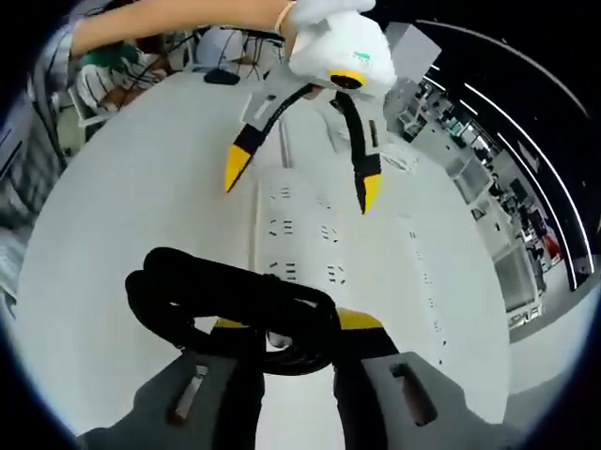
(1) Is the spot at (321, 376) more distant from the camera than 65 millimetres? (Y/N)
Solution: Y
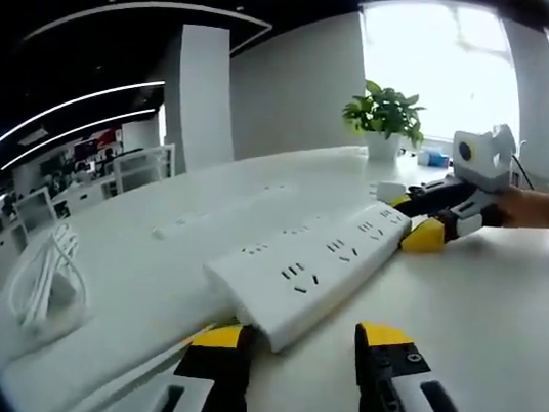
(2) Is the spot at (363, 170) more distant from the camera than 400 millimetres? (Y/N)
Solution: Y
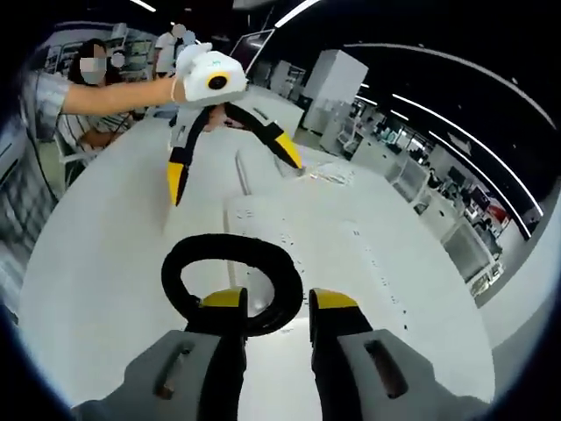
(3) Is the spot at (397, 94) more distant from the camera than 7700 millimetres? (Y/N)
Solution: N
